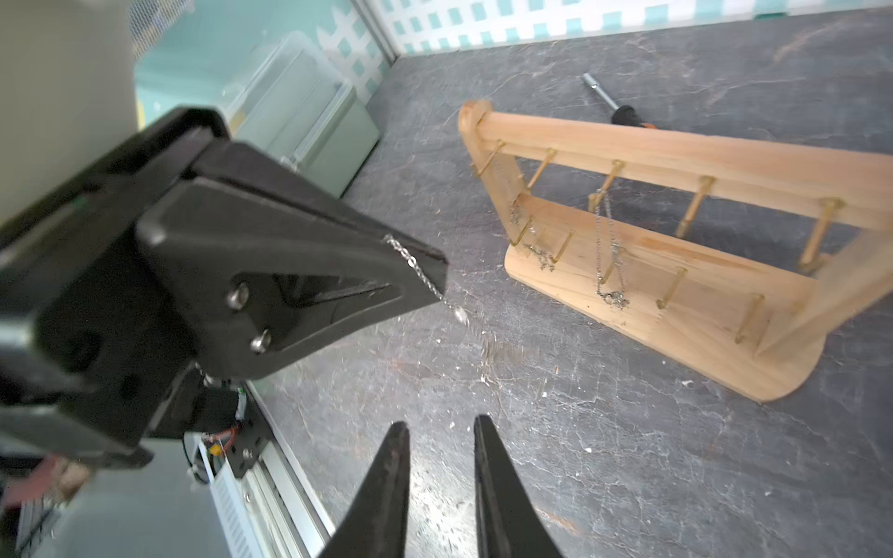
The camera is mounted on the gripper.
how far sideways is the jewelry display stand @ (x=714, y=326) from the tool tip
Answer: Right: 22.4 cm.
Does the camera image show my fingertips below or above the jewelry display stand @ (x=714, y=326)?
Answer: Below.
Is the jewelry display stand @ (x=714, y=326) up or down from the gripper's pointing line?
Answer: Down.
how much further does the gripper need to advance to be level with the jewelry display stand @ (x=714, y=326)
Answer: 14.8 cm.
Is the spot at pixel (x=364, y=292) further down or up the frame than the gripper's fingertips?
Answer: Up.
